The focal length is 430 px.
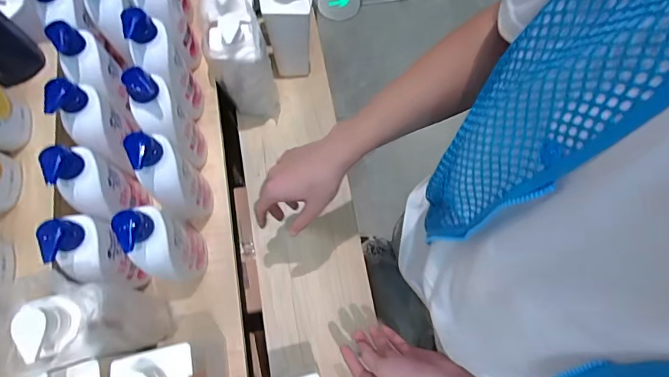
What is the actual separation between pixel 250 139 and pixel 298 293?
1.044 ft

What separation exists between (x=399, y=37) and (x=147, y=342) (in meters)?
1.571

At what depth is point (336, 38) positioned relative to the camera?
5.763ft

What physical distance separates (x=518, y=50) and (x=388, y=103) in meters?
0.211

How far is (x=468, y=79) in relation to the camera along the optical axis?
18.39 inches

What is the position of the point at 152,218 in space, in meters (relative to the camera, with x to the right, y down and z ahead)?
(-0.214, 0.035, 0.500)

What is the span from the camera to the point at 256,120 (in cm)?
87.5

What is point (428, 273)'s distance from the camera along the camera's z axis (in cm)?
46.2

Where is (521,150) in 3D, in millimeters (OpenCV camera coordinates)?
(125, -25, 289)

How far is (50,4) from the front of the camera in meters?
0.587

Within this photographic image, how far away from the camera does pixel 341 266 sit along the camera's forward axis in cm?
80.2

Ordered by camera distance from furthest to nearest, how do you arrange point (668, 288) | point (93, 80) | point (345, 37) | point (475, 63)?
point (345, 37), point (93, 80), point (475, 63), point (668, 288)

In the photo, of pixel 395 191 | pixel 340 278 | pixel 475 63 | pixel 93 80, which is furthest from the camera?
pixel 395 191

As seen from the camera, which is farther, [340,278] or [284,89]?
[284,89]

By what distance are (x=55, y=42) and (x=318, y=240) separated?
20.15 inches

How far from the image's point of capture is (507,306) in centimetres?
34.2

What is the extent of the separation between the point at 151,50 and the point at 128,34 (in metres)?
0.041

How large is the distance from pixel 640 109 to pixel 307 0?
61.3cm

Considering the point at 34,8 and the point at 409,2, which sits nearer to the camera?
the point at 34,8

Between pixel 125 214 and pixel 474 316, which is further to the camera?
pixel 125 214

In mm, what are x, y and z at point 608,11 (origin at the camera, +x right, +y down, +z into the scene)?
(143, -92, 229)

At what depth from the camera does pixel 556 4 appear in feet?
0.832

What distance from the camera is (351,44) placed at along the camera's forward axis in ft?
5.794
